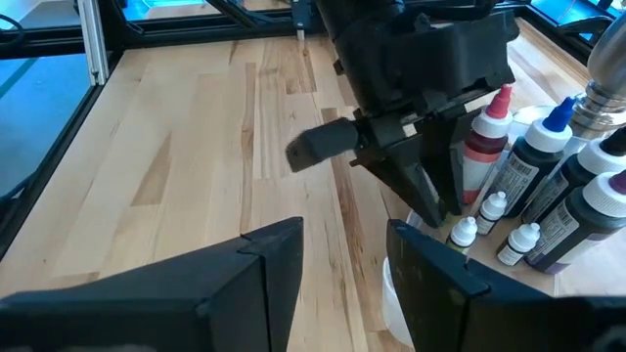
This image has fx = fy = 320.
**In a top-to-bottom list of what's in the photo, would the white cap @ (466,229) be placed after the small blue bottle @ (535,155)?
A. no B. yes**
B

**For someone facing the lens head-on, which arm, left or right, would have to reach across their body to touch the small blue bottle @ (535,155)?
A. right B. left**
A

